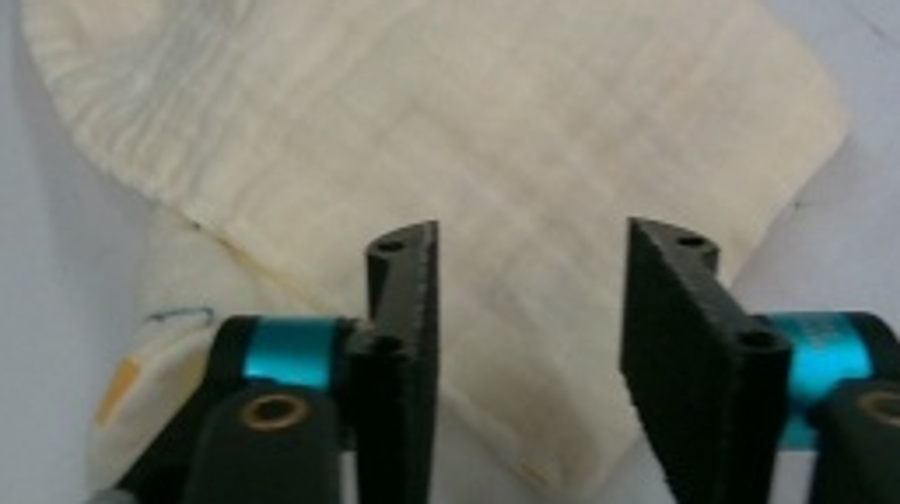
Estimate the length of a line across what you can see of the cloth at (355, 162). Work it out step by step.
True span ≈ 16.3 cm
Edges: (96, 162), (824, 162)
Span in pixels = 824 − 96 = 728 px
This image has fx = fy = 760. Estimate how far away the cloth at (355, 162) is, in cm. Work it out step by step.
Depth = focal length × true span / span in pixels = 760 × 16.3 / 728 = 17.0 cm
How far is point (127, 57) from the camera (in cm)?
20.8
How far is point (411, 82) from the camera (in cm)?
17.4
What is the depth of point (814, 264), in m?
0.138
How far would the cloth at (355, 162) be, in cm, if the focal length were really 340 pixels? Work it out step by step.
Depth = focal length × true span / span in pixels = 340 × 16.3 / 728 = 7.6 cm
